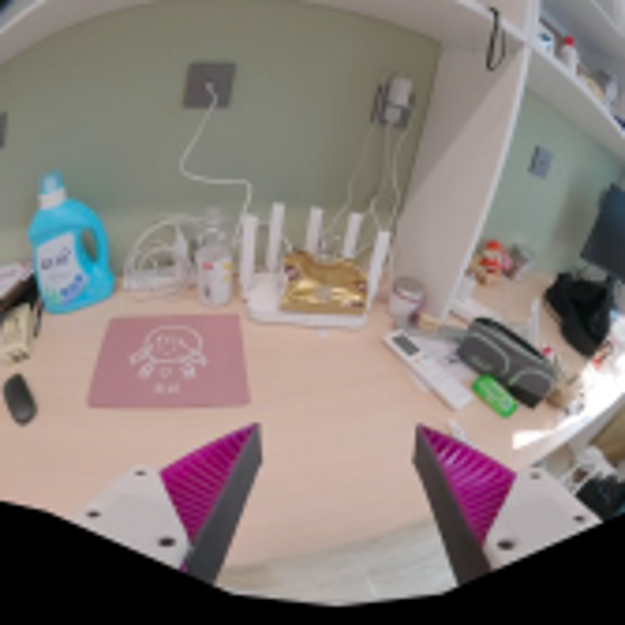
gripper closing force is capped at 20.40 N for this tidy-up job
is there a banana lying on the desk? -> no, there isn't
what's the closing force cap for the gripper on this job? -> 20.40 N
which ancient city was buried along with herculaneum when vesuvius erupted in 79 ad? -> pompeii
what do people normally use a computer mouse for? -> it's used to move the pointer and click on things on a computer.
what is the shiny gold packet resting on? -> the white router with antennas
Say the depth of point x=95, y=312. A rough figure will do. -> 550 millimetres
